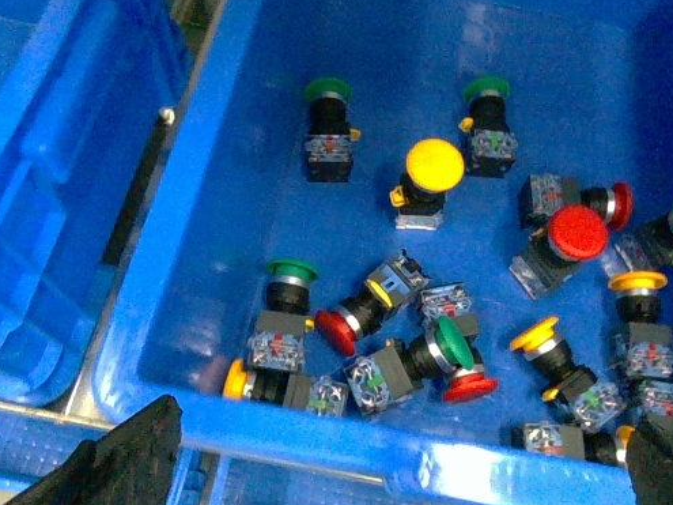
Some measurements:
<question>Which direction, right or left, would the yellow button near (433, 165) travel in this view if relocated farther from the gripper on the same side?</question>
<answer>right</answer>
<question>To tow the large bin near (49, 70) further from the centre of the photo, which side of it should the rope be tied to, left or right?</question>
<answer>left</answer>
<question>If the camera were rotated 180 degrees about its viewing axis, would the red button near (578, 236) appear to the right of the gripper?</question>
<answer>no</answer>
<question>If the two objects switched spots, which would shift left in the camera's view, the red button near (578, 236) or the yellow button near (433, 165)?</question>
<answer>the red button</answer>
